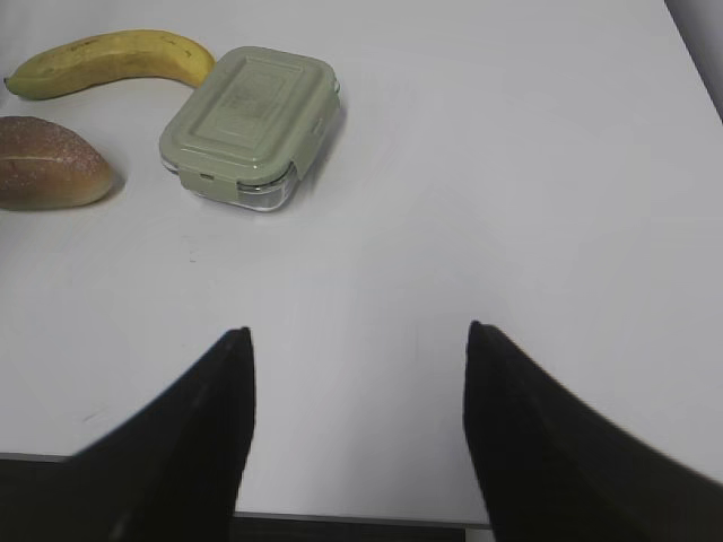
(1) fingers to the lunch box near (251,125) how far
In metres, please.
Solution: 0.317 metres
(2) What's the sideways correction so the jaws line up with the bread in metres?
Solution: Left: 0.214 metres
(3) Still short of the bread after the jaws advance 0.1 metres straight ahead? (yes/no)
Solution: Yes
